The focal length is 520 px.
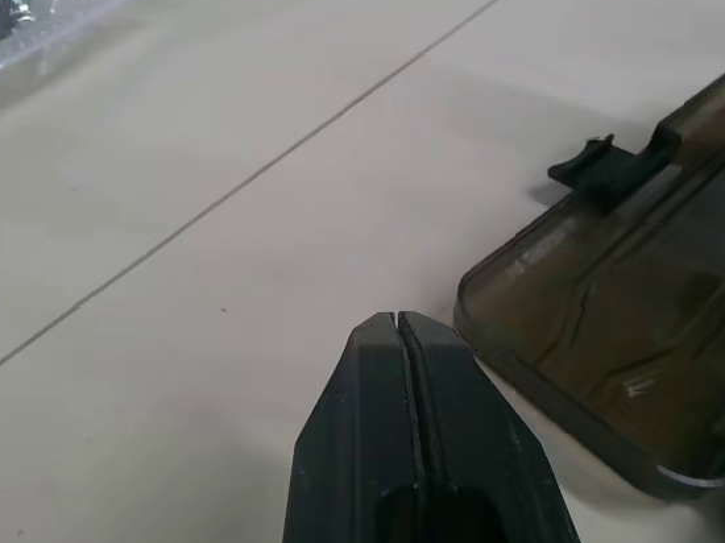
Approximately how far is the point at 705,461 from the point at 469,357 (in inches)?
3.55

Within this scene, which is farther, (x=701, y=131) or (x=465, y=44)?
(x=465, y=44)

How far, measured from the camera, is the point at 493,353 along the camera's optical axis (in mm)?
151

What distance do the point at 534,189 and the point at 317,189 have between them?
8.5 cm

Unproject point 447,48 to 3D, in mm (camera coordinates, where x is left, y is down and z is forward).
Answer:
(-48, -126, 297)

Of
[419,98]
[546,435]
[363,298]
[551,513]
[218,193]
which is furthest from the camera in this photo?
[419,98]

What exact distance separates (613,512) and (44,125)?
279mm

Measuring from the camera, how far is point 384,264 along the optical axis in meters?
0.18

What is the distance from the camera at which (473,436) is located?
0.204 feet

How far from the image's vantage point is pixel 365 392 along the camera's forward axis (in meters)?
0.07

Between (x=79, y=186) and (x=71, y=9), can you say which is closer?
(x=79, y=186)

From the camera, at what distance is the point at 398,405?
6.6 centimetres

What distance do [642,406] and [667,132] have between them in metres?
0.12

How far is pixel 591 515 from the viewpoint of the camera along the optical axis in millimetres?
121

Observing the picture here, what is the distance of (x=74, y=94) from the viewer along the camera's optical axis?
0.27 m

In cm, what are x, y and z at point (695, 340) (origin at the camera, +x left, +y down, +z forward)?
(-9.5, 2.0, 15.0)

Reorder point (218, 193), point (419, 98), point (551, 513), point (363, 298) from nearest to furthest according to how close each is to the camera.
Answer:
point (551, 513)
point (363, 298)
point (218, 193)
point (419, 98)

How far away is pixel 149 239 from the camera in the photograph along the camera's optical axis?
0.628 feet

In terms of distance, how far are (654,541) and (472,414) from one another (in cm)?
8.6

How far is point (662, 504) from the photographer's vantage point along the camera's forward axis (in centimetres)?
12.3

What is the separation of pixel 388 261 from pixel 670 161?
4.58 inches

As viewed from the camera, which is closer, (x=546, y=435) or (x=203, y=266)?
(x=546, y=435)

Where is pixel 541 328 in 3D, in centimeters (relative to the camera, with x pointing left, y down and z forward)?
(-5.3, 1.7, 15.4)
